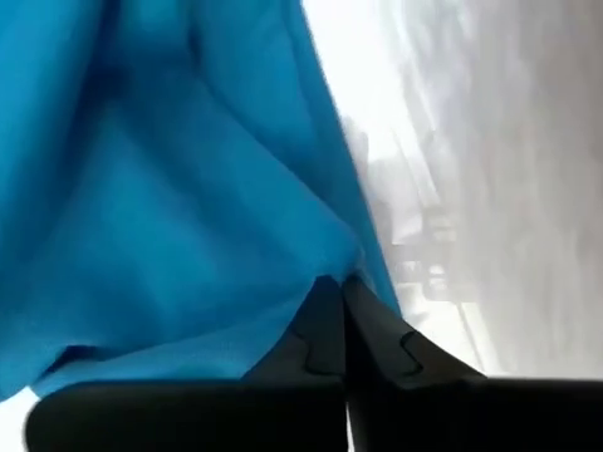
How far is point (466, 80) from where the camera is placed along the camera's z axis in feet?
0.410

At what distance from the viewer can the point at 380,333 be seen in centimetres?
7.3

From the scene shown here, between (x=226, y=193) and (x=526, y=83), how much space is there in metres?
0.098

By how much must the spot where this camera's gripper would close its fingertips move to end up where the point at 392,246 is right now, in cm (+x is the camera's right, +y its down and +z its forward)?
(2.0, -1.2, 2.2)

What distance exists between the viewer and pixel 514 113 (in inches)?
4.95

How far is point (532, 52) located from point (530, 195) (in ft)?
0.143

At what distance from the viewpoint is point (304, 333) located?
7.2cm

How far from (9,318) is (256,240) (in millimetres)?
87

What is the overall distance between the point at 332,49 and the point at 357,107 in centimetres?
1.9

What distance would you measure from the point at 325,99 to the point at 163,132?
5.1 cm

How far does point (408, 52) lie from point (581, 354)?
0.113 m

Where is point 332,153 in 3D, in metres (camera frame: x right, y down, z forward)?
(0.009, -0.022, 0.125)

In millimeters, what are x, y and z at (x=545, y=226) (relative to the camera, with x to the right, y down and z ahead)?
(78, 0, 129)

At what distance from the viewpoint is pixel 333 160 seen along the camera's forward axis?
12.5 centimetres

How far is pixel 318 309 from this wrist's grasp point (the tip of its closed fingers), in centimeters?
2.7

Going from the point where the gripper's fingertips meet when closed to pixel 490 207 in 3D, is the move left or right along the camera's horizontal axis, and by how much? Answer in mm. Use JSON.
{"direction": "right", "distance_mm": 50}

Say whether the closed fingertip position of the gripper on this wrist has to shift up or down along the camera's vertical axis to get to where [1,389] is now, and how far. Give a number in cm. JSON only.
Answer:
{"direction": "down", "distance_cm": 3.7}

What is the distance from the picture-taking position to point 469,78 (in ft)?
0.409

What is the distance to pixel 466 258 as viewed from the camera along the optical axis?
0.131 metres

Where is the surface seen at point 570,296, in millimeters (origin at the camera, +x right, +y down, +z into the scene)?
(87, 23, 132)

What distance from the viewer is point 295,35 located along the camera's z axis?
12.1cm

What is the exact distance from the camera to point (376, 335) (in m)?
0.072
